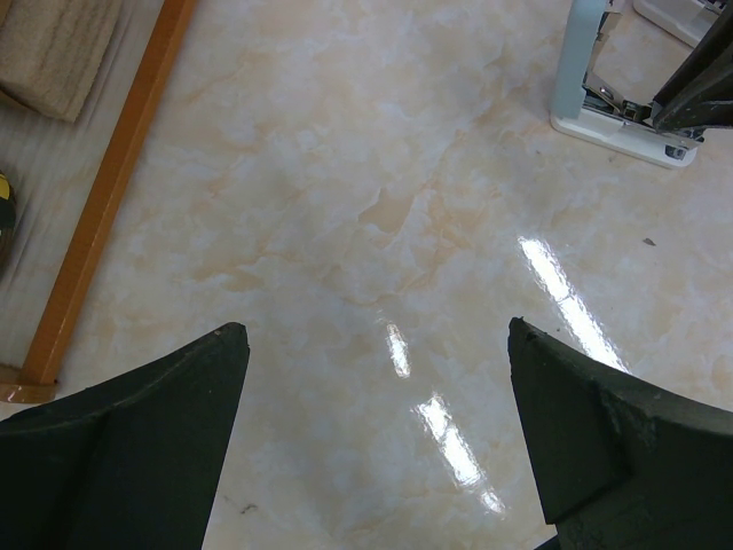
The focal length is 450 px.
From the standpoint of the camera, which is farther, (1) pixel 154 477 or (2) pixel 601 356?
(2) pixel 601 356

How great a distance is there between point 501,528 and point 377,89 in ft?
1.04

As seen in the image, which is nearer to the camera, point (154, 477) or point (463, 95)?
point (154, 477)

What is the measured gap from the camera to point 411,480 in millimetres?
293

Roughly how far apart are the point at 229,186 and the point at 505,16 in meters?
0.25

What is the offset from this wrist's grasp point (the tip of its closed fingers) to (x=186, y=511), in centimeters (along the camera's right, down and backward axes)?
(-4.4, 3.6, 4.6)

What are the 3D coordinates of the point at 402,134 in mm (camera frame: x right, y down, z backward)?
(22, -103, -328)

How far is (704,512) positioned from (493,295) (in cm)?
25.5

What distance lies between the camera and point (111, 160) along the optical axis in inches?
11.73

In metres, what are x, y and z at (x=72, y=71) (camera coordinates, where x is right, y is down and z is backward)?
(-0.198, -0.135, -0.293)

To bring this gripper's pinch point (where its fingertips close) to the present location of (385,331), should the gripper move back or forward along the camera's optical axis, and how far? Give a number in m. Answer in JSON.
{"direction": "forward", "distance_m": 0.158}

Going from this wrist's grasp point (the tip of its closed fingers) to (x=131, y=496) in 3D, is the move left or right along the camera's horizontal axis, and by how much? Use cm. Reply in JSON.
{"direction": "left", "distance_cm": 4.5}

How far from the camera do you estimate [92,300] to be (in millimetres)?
309

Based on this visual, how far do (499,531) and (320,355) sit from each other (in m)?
0.16

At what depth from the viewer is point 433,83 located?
1.095 feet

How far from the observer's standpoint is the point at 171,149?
325 mm

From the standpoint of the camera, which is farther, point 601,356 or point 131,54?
point 131,54

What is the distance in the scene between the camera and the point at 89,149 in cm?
31.9

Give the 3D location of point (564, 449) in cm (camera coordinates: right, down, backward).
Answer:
(4.4, 4.0, -10.2)

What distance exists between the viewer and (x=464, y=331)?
308mm

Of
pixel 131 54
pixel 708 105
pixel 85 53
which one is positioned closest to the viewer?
pixel 708 105

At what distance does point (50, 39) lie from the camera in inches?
10.68

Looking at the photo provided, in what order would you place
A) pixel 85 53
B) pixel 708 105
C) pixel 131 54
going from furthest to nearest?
pixel 131 54
pixel 85 53
pixel 708 105

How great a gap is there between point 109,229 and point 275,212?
0.362 feet

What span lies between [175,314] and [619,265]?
1.025ft

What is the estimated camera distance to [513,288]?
312mm

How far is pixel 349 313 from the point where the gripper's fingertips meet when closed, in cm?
16.1
